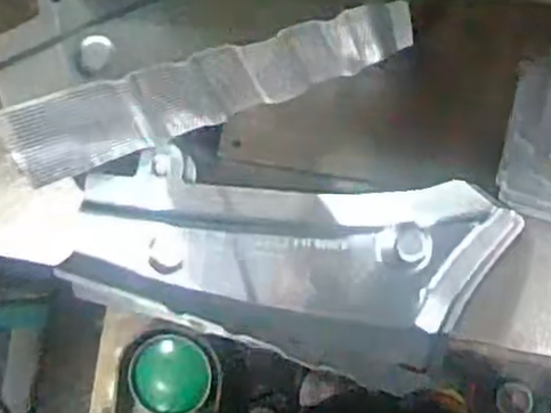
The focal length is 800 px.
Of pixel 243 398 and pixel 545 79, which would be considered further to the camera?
pixel 243 398

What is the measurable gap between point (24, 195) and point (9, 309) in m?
0.702

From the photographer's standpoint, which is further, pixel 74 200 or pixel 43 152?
pixel 74 200

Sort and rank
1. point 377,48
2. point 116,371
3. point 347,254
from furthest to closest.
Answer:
point 116,371 > point 347,254 > point 377,48

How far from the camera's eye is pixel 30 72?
0.576 meters

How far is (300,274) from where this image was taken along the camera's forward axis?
587 millimetres

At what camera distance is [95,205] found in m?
0.619

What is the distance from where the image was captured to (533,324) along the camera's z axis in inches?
23.93

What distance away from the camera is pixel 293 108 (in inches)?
23.86

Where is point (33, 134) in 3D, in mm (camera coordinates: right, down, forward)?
(-167, -50, 556)

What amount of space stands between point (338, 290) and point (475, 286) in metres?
0.100

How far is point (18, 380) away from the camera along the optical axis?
1.475 m

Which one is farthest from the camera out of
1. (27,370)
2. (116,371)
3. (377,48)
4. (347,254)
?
(27,370)

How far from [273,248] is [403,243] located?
95mm

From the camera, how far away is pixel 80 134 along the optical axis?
0.559 metres

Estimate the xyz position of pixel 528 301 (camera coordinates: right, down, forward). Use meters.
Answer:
(0.194, 0.073, 0.608)

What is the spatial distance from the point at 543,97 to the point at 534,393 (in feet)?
0.848

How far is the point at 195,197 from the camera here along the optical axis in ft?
1.954

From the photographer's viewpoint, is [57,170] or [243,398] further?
[243,398]

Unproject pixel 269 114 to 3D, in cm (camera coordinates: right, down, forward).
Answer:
(-0.4, -7.0, 60.6)

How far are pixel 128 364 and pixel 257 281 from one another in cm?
16.5

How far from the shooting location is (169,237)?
60.0 centimetres

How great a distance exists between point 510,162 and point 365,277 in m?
0.133
